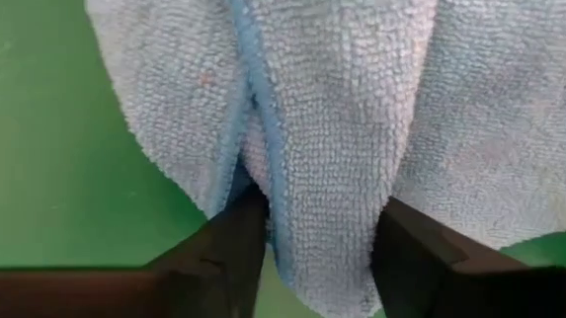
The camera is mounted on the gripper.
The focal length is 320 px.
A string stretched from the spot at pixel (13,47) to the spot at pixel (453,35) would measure 0.119 meters.
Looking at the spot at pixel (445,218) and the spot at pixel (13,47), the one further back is the spot at pixel (445,218).
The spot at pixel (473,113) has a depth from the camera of 0.098 meters.
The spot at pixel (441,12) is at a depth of 0.083 meters.
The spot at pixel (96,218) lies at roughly 0.096 meters from the camera.
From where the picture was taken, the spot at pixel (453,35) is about 0.086 meters away.
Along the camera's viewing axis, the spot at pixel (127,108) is 0.086 meters out.
